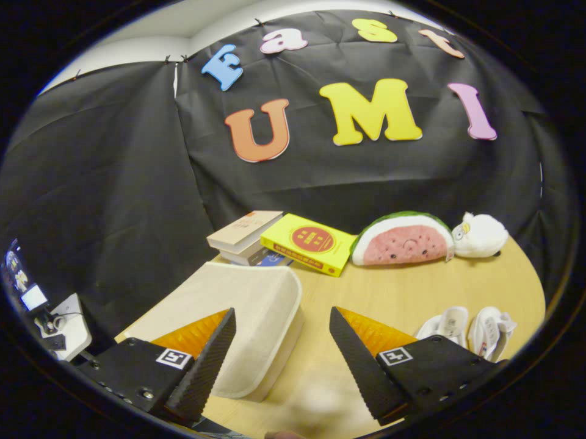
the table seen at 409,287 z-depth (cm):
39.0
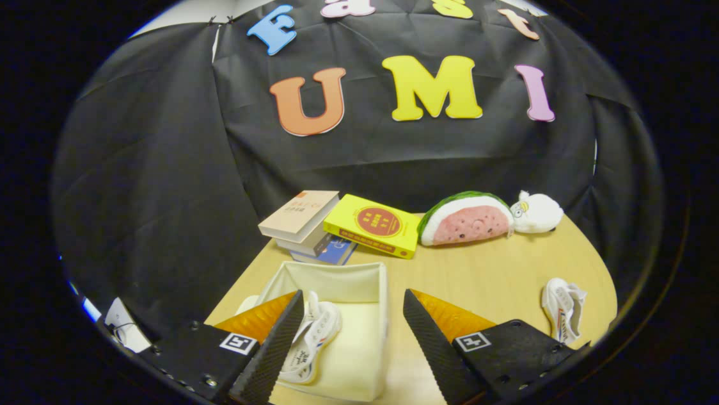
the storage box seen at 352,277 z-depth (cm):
34.7
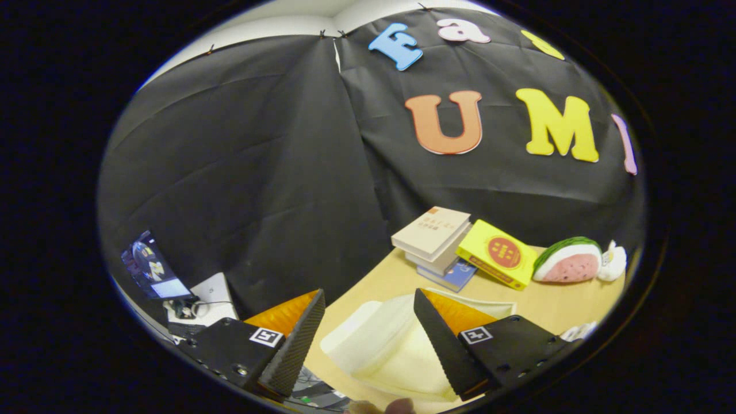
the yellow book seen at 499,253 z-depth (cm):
43.9
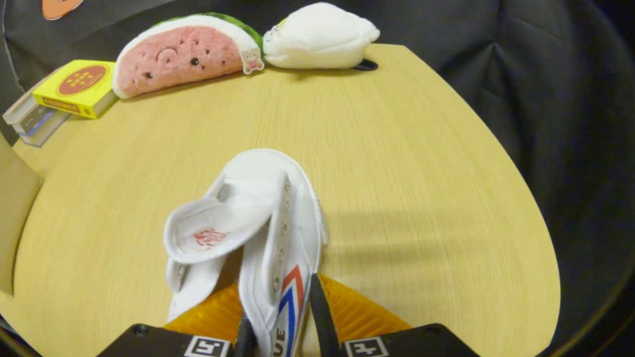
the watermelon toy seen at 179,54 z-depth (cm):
31.0
